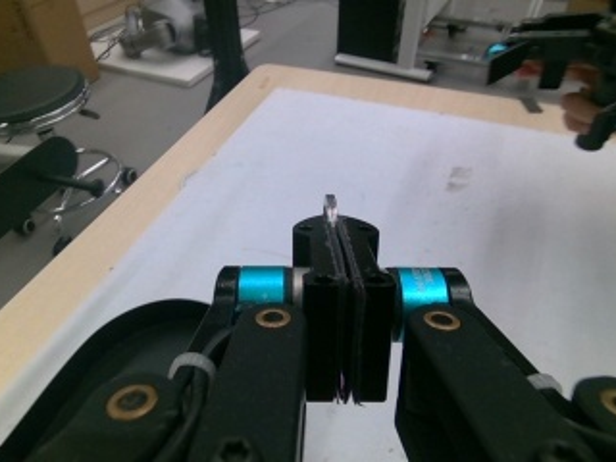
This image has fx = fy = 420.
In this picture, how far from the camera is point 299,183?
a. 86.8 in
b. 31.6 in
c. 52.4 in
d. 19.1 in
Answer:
d
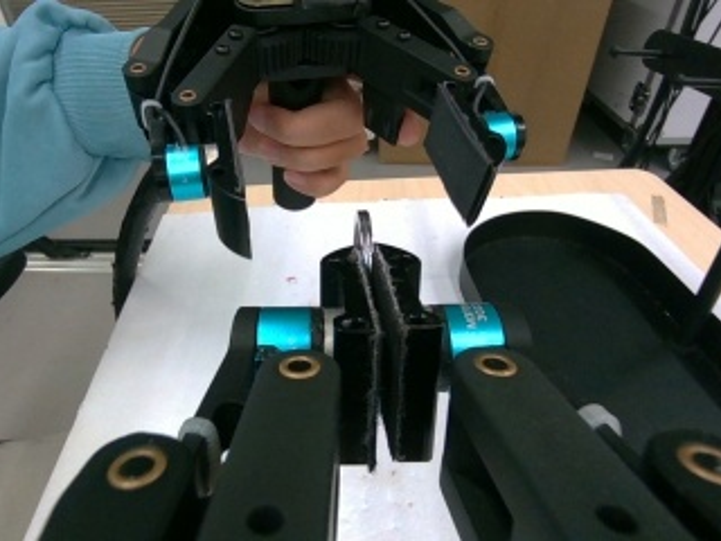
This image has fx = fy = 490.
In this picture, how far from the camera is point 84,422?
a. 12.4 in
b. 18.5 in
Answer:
a
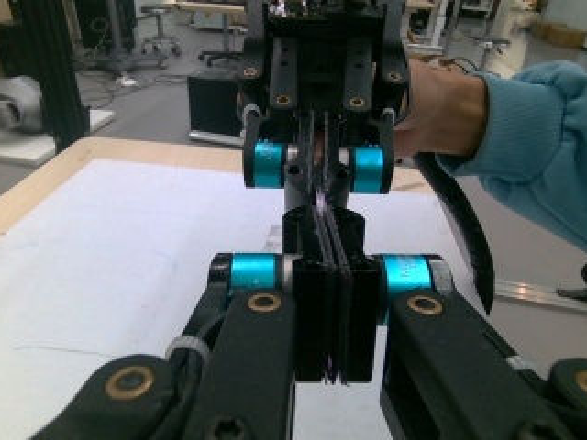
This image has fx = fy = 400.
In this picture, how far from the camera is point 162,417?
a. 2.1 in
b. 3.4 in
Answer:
a
